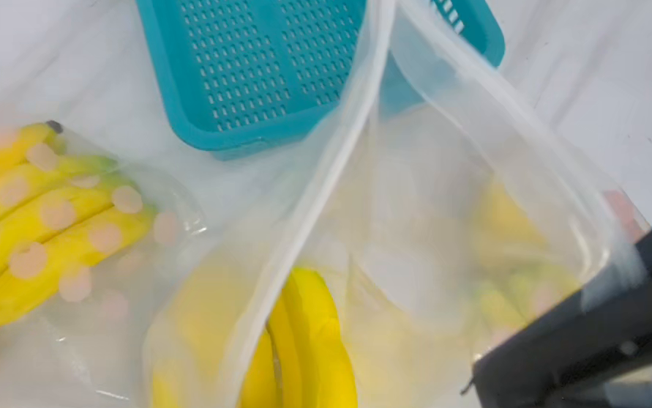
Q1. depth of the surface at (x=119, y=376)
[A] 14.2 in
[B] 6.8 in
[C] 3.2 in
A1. A

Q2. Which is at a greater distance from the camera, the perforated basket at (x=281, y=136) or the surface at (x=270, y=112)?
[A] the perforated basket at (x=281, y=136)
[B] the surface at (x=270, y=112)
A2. B

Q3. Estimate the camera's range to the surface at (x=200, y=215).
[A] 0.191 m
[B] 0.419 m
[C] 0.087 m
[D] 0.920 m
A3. B

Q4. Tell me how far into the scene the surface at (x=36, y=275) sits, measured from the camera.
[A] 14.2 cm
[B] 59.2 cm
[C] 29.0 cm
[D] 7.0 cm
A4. C

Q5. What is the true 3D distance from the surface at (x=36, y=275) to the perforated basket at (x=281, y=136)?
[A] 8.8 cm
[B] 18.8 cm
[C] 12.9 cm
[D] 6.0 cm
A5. B

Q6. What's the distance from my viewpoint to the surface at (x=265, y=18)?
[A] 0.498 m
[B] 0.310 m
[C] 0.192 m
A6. A

